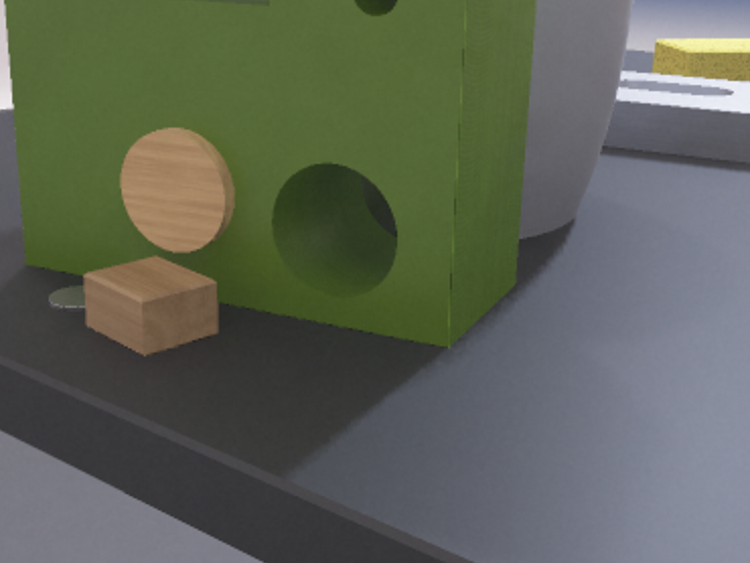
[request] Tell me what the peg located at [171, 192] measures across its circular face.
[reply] 4.6 centimeters
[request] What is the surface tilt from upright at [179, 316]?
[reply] 0 degrees
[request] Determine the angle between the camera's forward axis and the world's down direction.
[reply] 71 degrees
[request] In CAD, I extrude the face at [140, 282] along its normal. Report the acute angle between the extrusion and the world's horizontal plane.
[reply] 90 degrees
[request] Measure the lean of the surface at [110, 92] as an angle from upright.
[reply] 0 degrees
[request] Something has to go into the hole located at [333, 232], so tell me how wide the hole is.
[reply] 5.0 centimeters
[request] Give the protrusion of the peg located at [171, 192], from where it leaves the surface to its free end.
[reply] 0.7 centimeters
